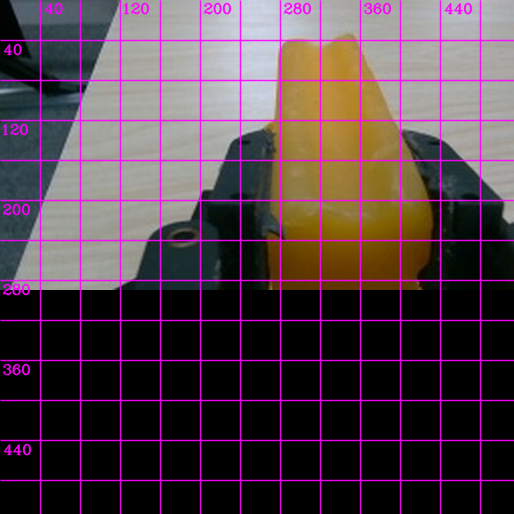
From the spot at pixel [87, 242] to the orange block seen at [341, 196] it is 0.171 metres.
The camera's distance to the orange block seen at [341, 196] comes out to 0.079 metres.
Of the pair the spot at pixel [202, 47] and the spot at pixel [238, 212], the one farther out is the spot at pixel [202, 47].
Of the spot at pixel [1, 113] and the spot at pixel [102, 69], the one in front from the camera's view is the spot at pixel [102, 69].
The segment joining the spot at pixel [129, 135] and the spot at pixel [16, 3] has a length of 1.793 metres.
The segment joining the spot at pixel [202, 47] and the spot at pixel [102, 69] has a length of 0.073 metres.
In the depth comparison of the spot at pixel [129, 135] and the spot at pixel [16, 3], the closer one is the spot at pixel [129, 135].
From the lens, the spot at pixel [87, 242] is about 0.216 metres away.
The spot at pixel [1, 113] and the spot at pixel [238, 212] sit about 1.381 metres from each other.
